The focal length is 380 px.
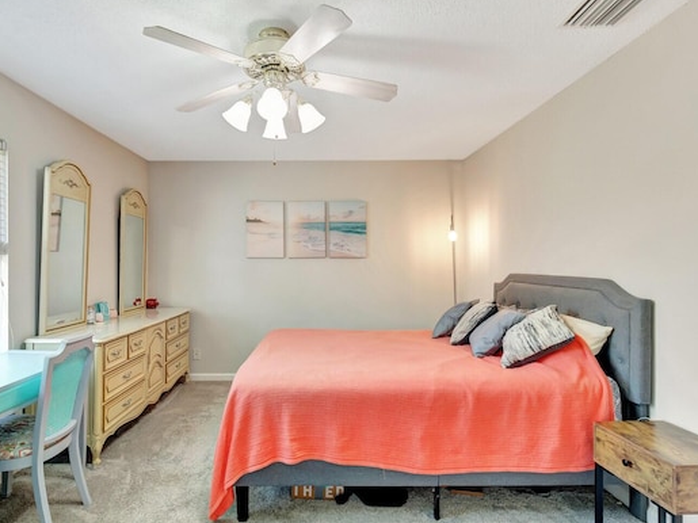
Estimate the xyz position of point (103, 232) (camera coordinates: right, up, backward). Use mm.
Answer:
(-2244, 264, -3381)

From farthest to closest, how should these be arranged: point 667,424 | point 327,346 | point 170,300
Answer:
1. point 170,300
2. point 327,346
3. point 667,424

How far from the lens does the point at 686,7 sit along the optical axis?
186cm

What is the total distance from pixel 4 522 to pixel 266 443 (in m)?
1.39

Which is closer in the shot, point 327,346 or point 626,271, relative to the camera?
point 626,271

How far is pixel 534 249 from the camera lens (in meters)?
3.10

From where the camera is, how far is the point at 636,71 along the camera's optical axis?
7.05 ft

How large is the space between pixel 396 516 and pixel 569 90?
2817mm

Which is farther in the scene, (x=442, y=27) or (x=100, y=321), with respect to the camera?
(x=100, y=321)

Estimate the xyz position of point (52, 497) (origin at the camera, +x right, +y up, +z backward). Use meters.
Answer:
(-1.67, -1.33, -2.03)

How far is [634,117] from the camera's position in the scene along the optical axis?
2166 millimetres

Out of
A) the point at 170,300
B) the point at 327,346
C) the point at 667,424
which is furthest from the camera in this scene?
the point at 170,300

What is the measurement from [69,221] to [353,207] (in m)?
2.68

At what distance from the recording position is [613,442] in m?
1.78

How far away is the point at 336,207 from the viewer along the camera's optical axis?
435 cm

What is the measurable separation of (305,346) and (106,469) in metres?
1.51

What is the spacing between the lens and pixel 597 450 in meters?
1.88

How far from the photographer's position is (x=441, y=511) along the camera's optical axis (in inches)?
81.8

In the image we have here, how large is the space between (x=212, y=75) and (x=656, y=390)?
299 centimetres

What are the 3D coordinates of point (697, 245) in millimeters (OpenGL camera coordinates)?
(1530, 66, -1805)

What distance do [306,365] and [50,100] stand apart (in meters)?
2.57

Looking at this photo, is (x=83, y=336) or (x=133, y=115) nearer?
(x=83, y=336)

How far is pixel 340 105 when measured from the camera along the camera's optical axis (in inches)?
113
